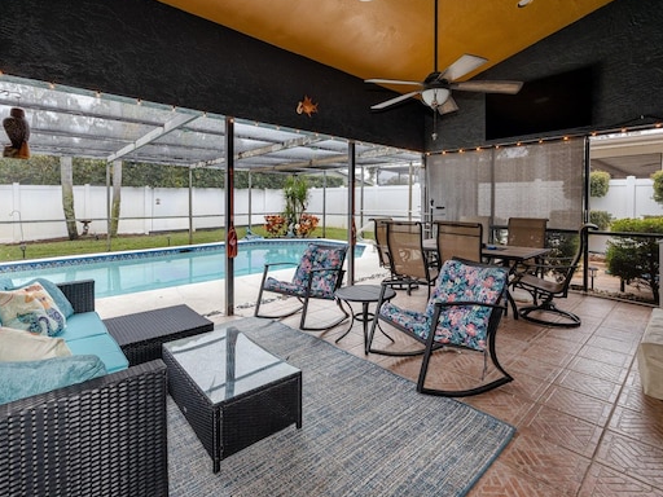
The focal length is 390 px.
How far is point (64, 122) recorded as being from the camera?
5577mm

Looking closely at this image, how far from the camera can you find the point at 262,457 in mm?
2005

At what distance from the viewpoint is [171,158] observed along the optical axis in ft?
30.8

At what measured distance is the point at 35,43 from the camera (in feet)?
9.82

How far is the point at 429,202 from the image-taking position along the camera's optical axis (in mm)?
7308

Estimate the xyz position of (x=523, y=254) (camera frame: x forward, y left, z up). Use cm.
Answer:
(442, -217, -7)

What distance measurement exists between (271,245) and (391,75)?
22.0 ft

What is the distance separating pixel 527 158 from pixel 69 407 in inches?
254

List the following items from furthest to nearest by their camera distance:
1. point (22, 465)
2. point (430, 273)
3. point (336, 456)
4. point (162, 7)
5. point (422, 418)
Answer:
point (430, 273) > point (162, 7) > point (422, 418) > point (336, 456) > point (22, 465)

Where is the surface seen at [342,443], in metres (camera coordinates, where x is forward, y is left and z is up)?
(2.13, -0.06, -1.09)

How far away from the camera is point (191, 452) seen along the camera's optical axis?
203cm

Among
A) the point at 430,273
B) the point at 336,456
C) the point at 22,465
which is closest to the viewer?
the point at 22,465

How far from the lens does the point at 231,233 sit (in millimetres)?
4462

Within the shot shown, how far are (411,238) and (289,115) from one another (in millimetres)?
2175

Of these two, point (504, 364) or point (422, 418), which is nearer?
point (422, 418)

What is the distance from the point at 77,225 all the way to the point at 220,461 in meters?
10.6

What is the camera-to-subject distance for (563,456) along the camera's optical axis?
2.06 metres

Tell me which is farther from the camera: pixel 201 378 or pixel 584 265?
pixel 584 265

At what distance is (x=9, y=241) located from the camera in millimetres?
9135

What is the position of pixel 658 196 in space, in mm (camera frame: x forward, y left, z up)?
(5565, -4583, 731)

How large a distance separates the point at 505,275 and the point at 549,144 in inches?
152

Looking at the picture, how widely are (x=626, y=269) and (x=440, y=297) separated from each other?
3741 mm

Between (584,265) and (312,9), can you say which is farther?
(584,265)
